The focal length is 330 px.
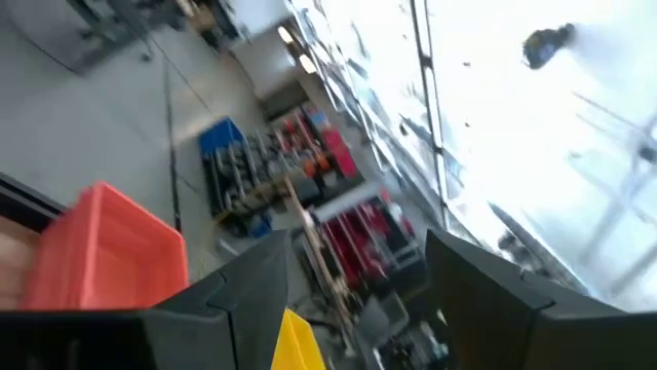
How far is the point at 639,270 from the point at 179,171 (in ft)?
14.526

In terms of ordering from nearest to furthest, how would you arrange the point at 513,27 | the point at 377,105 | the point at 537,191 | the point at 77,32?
the point at 77,32 → the point at 513,27 → the point at 537,191 → the point at 377,105

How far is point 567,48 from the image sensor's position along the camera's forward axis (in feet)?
8.902

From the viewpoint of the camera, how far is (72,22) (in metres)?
2.539

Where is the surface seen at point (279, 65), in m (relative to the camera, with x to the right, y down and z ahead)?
(-0.789, -1.875, 5.068)

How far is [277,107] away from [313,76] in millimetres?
730

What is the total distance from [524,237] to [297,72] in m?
3.941

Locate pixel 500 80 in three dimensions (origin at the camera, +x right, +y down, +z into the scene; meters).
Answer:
(1.792, -1.138, 3.499)

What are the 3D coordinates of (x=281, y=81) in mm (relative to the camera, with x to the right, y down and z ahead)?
(-762, -1635, 5107)

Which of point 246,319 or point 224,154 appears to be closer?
point 246,319

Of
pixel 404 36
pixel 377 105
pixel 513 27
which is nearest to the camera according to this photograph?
pixel 513 27

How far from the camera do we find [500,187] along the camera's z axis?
4414 millimetres

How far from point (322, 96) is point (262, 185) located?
2417 millimetres

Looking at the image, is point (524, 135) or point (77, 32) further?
point (524, 135)

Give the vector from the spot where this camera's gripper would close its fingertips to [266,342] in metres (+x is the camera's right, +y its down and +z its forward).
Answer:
(-0.026, 0.018, -0.030)

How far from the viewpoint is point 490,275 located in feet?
0.237

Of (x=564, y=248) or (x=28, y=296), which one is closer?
(x=28, y=296)

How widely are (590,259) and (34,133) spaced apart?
4861mm

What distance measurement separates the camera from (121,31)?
242.4cm

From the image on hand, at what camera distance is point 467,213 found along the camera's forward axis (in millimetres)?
4868

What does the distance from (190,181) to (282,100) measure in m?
2.475

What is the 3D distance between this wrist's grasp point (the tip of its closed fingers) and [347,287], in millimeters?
2505

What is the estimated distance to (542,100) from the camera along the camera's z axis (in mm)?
3171

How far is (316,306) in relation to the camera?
7.249 feet

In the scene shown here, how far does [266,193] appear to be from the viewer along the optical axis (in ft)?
10.877

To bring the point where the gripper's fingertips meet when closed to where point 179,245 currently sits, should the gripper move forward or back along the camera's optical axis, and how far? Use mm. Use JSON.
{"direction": "forward", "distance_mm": 252}

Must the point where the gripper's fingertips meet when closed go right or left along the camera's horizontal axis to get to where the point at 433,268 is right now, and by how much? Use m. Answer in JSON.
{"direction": "right", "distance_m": 0.021}
